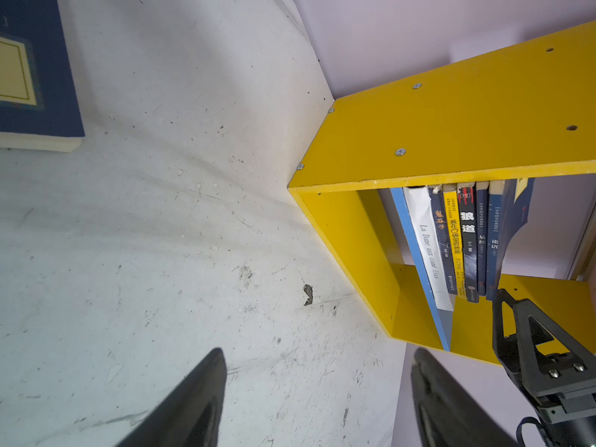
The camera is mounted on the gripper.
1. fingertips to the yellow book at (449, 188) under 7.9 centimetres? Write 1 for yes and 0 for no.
0
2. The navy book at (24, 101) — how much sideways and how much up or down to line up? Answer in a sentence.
The lateral and vertical move bringing the gripper in line with the navy book at (24, 101) is 14.7 centimetres left and 8.1 centimetres up.
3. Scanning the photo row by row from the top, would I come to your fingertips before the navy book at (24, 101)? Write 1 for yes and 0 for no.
0.
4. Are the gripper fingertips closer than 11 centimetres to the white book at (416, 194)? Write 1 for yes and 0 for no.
0
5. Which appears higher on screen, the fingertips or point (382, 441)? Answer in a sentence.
The fingertips are higher in the image.
